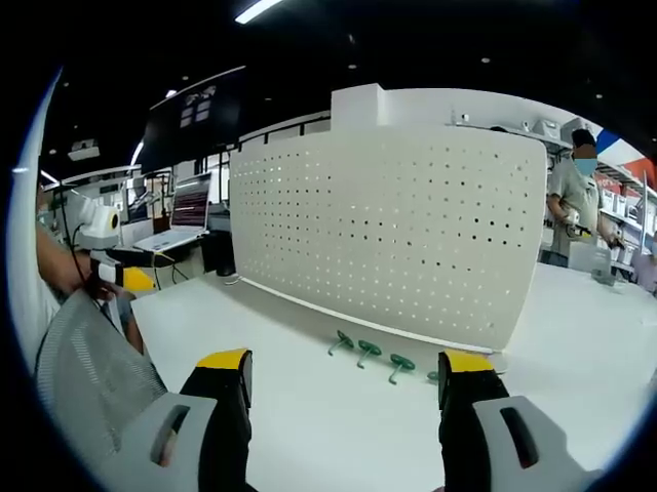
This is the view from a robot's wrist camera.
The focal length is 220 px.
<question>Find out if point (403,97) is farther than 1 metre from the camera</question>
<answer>Yes.</answer>
